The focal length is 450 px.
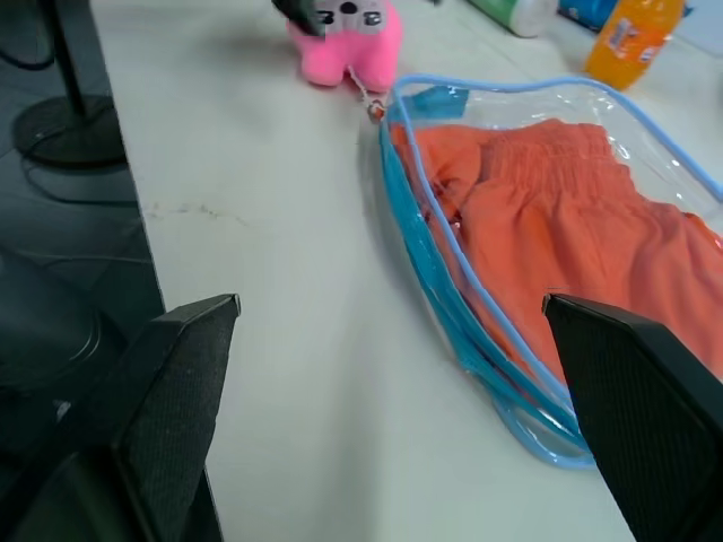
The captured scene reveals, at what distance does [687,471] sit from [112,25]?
0.462 m

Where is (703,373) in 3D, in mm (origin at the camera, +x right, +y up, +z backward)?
(50, -15, -64)

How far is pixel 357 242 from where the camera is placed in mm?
258

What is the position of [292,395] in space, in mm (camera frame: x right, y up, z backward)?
(-28, -54, -192)

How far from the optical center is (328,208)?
0.273 metres

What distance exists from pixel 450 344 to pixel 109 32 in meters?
0.370

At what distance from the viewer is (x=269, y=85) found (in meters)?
0.354

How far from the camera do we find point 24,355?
34.1 centimetres

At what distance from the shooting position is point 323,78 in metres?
0.349

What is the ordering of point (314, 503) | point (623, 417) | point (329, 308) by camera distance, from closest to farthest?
point (623, 417) < point (314, 503) < point (329, 308)

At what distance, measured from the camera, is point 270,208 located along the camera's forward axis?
0.871ft

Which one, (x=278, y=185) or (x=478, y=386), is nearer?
(x=478, y=386)

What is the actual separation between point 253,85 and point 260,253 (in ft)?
0.580

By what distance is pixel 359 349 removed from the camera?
0.213 meters

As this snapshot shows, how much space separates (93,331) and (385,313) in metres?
0.301

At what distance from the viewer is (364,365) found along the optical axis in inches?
8.17

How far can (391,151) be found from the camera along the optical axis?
27.4 cm

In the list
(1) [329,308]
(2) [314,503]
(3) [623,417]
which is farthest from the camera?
(1) [329,308]

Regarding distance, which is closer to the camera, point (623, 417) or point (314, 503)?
point (623, 417)

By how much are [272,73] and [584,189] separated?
9.97 inches

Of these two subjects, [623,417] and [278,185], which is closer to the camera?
[623,417]

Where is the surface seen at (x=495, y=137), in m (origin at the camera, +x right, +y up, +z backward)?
(0.097, 0.093, -0.313)

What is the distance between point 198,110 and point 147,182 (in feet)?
0.275
